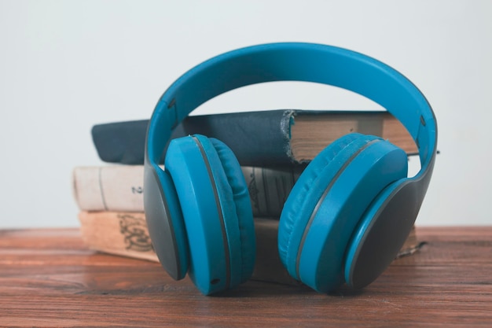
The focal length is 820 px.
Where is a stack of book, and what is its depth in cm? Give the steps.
Pixel: (258, 162)
Endpoints: (77, 202), (407, 134)
Size in pixels = sqrt((407 - 77)**2 + (202 - 134)**2) = 337 px
Physical size ~ 22.5 cm
Distance = focal length * physical size / size in pixels = 820 * 22.5 / 337 = 54.7 cm
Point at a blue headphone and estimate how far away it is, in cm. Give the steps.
Pixel: (323, 197)
Endpoints: (144, 201), (434, 152)
Size in pixels = sqrt((434 - 144)**2 + (201 - 152)**2) = 294 px
Physical size ~ 16.3 cm
Distance = focal length * physical size / size in pixels = 820 * 16.3 / 294 = 45.5 cm
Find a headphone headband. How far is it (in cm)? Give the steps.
Pixel: (295, 68)
Endpoints: (170, 87), (424, 97)
Size in pixels = sqrt((424 - 170)**2 + (97 - 87)**2) = 254 px
Physical size ~ 16.4 cm
Distance = focal length * physical size / size in pixels = 820 * 16.4 / 254 = 52.9 cm
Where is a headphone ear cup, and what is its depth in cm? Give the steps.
Pixel: (213, 211)
Endpoints: (197, 134), (230, 287)
Size in pixels = sqrt((230 - 197)**2 + (287 - 134)**2) = 157 px
Physical size ~ 8.6 cm
Distance = focal length * physical size / size in pixels = 820 * 8.6 / 157 = 44.9 cm
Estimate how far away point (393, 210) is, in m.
0.437
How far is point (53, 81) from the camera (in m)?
0.789
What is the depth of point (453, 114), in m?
0.702
